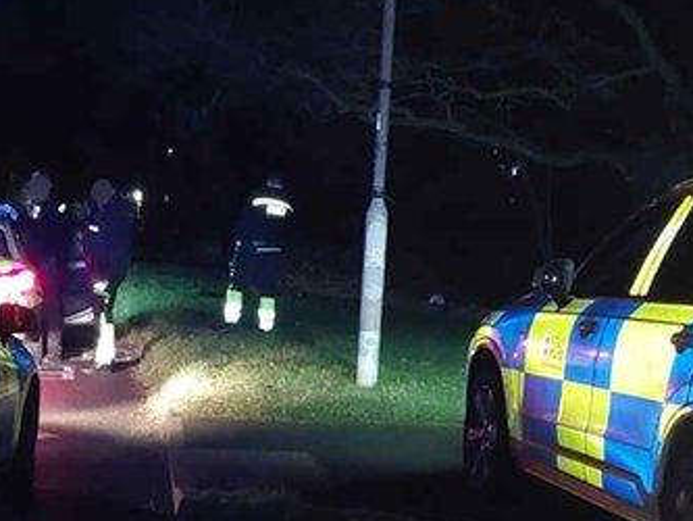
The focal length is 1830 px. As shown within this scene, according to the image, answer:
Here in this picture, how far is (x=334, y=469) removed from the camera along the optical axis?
36.4 feet

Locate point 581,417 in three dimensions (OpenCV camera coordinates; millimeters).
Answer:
(1072, 717, 8346)

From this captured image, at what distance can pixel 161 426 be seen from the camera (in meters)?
13.6

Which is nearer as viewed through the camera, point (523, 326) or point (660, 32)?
point (523, 326)

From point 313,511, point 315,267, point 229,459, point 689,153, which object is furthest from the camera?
point 315,267

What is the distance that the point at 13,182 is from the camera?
123ft

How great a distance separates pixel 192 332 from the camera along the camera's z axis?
19.3m

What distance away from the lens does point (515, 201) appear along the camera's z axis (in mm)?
42259

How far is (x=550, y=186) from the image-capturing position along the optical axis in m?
40.3

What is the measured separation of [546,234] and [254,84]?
66.3 feet

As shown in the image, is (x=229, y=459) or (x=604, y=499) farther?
(x=229, y=459)

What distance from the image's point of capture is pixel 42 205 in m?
19.0

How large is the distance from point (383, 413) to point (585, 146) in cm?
894

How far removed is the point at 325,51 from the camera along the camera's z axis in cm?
2007

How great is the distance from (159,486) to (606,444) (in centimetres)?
367

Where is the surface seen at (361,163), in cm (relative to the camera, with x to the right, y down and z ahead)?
(31, -211, 4023)

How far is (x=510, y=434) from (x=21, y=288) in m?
6.55

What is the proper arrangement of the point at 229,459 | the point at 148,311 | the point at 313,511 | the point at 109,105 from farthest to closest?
the point at 109,105
the point at 148,311
the point at 229,459
the point at 313,511

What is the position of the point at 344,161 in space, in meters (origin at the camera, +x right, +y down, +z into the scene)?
(-0.05, -2.19, 40.92)

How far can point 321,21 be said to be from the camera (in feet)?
65.2

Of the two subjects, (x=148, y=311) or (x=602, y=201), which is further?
(x=602, y=201)

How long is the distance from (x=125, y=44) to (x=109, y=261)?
4.60m

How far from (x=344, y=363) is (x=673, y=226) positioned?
8527 mm
